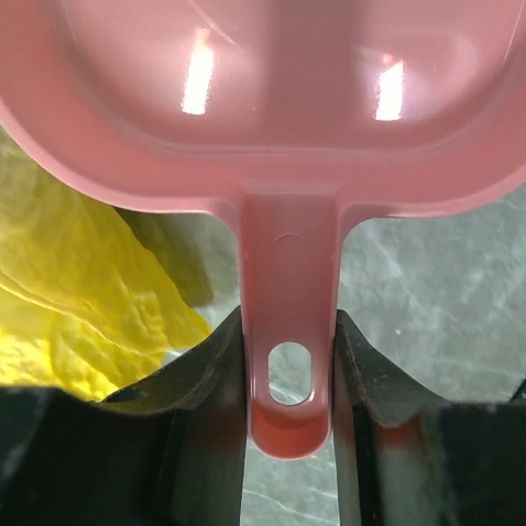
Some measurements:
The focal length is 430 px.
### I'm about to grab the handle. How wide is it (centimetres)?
2.5 cm.

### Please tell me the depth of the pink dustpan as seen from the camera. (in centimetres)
12.4 cm.

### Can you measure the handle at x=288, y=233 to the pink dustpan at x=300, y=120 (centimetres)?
3.8 cm.

